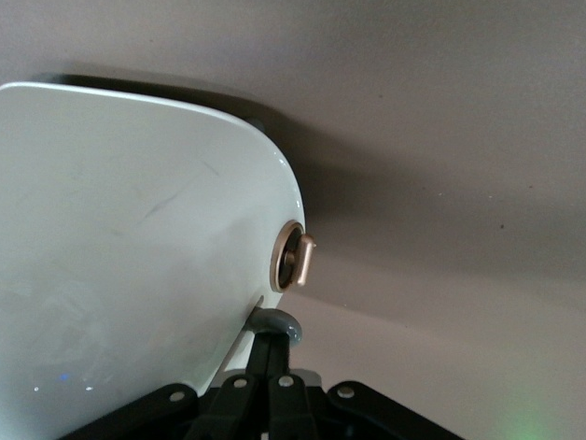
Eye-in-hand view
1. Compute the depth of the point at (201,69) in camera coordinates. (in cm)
19.3 centimeters
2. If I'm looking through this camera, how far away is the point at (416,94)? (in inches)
6.1 inches
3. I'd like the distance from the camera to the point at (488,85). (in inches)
5.6 inches
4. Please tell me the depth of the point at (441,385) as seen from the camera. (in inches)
11.9 inches
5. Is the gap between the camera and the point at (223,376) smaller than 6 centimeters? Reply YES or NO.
NO
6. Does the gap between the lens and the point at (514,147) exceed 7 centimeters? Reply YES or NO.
YES
